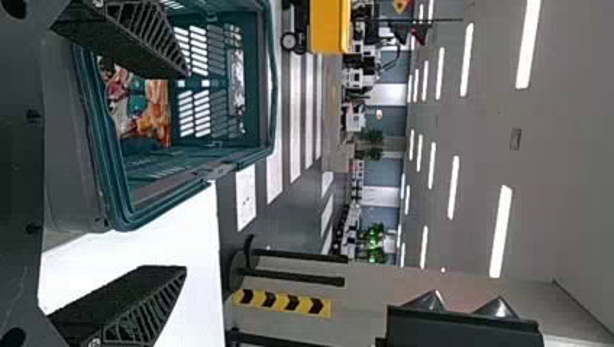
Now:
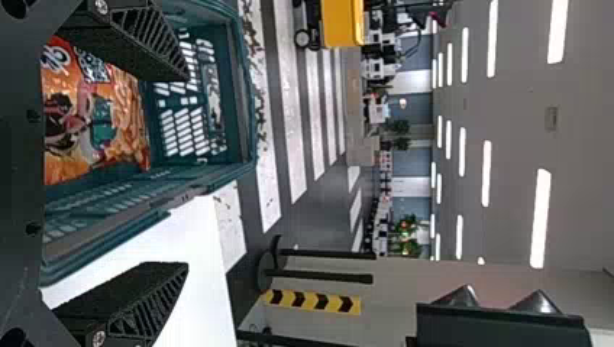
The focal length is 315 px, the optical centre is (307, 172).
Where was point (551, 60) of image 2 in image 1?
[518, 85]
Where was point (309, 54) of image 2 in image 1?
[293, 57]
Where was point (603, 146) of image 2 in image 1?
[559, 168]
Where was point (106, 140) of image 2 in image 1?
[138, 111]
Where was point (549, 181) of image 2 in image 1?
[510, 198]
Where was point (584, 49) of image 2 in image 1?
[547, 78]
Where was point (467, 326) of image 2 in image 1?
[434, 328]
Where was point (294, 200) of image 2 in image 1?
[270, 200]
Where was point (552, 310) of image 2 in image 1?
[510, 314]
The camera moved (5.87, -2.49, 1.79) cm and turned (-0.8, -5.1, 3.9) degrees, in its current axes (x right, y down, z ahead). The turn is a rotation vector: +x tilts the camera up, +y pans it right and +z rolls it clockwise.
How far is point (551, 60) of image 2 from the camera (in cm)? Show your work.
Same point in image 1: (518, 85)
Lens distortion: small
Without the rotation = (518, 85) rotated by (0.8, 5.1, -3.9) degrees = (555, 58)
Parallax in x = 555 - 551 = 4 px, too small to triangulate
Estimated depth ≈ 331.3 cm
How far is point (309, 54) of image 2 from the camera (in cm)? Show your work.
Same point in image 1: (293, 57)
Lens distortion: small
Without the rotation = (293, 57) rotated by (0.8, 5.1, -3.9) degrees = (313, 52)
Parallax in x = 313 - 309 = 4 px, too small to triangulate
Estimated depth ≈ 393.4 cm
